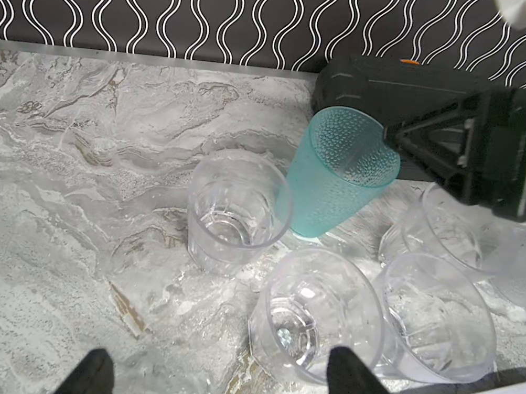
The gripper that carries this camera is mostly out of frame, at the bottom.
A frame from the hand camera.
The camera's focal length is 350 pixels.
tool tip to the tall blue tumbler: 22.2 cm.
